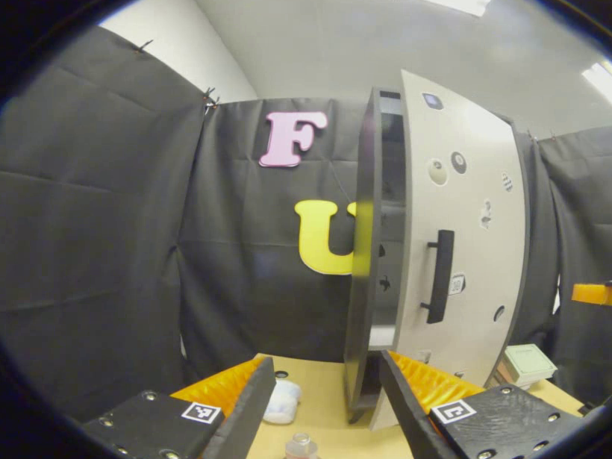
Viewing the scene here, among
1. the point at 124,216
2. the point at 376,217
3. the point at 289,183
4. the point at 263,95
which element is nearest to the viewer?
the point at 376,217

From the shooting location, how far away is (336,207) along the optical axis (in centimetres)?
95.0

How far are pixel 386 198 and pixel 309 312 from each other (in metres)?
0.583

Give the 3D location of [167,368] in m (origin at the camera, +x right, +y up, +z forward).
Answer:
(-0.605, -0.647, 0.717)

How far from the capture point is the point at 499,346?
0.348 meters

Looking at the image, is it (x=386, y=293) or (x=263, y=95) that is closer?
(x=386, y=293)

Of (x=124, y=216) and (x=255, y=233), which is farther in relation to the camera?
(x=255, y=233)

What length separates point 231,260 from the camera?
973 mm

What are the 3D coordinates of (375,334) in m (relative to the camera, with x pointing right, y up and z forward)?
(0.165, -0.293, 0.514)

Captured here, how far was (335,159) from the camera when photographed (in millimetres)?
1004

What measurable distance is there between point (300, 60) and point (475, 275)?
2851mm

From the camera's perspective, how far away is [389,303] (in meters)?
0.722

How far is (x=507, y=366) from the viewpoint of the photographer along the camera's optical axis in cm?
48.4

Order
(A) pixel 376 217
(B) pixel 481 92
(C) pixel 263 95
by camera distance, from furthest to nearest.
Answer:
1. (C) pixel 263 95
2. (B) pixel 481 92
3. (A) pixel 376 217

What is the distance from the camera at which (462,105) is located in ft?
1.106

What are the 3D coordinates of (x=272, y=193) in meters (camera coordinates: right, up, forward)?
(-0.143, 0.174, 1.004)

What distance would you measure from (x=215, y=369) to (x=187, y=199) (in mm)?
954

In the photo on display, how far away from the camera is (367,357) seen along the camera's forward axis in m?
0.438

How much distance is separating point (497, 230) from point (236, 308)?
989mm

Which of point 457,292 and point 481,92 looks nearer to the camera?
point 457,292

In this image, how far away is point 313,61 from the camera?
2015 millimetres

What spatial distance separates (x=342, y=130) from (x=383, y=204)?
1.740 feet

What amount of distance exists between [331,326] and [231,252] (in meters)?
0.546
